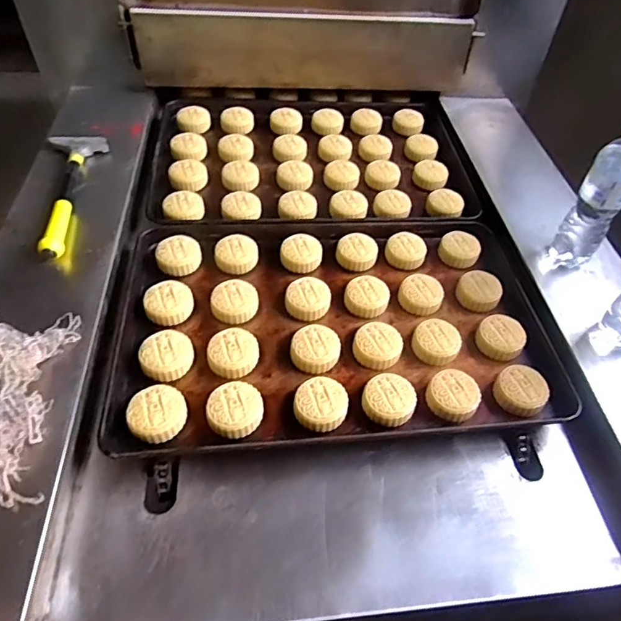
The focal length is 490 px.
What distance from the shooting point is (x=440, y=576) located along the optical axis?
0.530 metres

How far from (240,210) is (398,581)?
604mm

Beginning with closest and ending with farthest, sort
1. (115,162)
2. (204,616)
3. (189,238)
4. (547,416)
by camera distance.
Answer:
(204,616), (547,416), (189,238), (115,162)

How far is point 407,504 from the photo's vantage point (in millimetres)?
581

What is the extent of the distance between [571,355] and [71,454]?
25.20 inches

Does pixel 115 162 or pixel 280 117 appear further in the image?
pixel 280 117

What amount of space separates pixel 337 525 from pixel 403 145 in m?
0.765

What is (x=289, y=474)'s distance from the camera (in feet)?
1.932

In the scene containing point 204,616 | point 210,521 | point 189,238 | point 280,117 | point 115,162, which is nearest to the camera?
point 204,616

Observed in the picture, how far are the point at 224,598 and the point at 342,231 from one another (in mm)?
556

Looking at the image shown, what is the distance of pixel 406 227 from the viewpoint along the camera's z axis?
0.828 meters

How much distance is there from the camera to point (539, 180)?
97.8 cm

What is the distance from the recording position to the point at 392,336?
68.2 cm

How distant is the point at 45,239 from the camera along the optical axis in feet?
2.359

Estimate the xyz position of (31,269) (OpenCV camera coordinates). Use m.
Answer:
(-0.398, -0.059, 0.719)

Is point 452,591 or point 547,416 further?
point 547,416

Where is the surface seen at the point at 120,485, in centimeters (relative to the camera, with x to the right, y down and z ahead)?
(-22.0, 20.4, 58.3)

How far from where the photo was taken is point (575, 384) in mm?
638

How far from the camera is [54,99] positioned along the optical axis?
1.063 meters

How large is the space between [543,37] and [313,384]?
93.5 centimetres

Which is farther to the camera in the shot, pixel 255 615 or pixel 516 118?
pixel 516 118

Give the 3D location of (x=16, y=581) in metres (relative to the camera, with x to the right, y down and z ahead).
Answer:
(-0.275, 0.254, 0.475)

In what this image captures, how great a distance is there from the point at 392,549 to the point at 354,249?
0.441 meters
